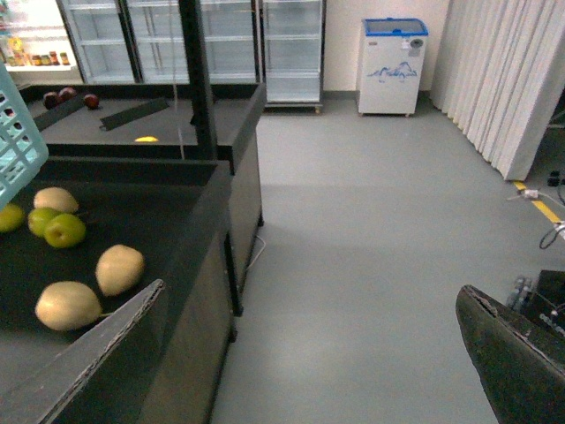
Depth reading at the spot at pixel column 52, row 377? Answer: 0.064 m.
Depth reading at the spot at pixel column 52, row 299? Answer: 0.536 m.
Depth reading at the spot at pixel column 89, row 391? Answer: 0.066 m.
